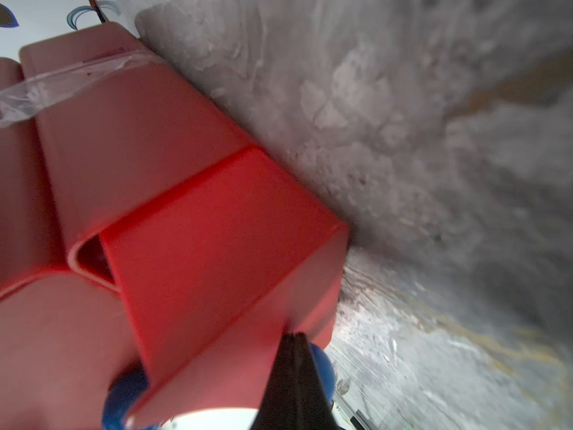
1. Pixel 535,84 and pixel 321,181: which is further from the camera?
Pixel 321,181
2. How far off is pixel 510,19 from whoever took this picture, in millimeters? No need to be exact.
28 mm
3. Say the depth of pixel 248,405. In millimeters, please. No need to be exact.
105 mm
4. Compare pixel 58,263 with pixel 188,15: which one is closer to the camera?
Pixel 58,263
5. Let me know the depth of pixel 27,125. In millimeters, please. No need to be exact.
112 mm
